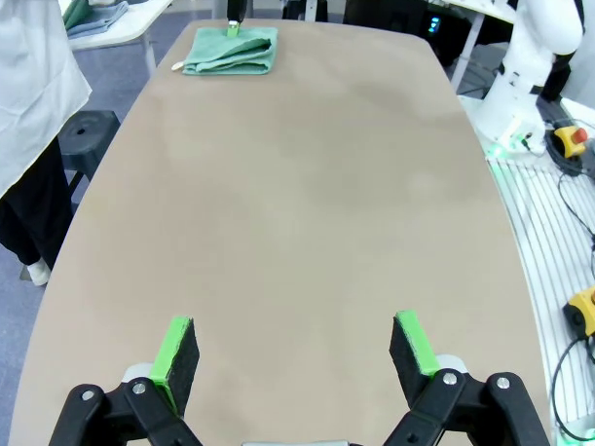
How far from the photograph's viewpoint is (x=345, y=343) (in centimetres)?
33.9

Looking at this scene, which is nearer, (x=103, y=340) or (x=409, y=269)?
(x=103, y=340)

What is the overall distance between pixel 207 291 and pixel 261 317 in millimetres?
64

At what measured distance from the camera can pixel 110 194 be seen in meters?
0.431

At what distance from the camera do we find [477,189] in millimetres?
480

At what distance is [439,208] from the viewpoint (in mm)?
452

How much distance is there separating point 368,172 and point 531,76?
0.497 metres

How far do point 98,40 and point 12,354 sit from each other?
1253mm

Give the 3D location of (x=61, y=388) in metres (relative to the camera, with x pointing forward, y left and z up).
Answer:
(0.279, 0.244, -0.171)

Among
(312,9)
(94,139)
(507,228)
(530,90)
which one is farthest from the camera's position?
(312,9)

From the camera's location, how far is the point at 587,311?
0.456 m

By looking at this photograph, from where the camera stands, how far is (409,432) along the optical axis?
0.238 feet

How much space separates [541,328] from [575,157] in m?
0.570

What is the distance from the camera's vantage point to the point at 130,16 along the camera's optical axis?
2.695 ft

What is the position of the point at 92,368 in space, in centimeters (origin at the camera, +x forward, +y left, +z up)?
(29.8, 20.9, -14.9)

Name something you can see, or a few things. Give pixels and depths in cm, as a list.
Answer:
- tan table (305, 210): 43.4 cm
- towel (232, 52): 61.5 cm

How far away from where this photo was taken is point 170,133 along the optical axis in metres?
0.505

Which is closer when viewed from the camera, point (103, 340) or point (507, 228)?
point (103, 340)
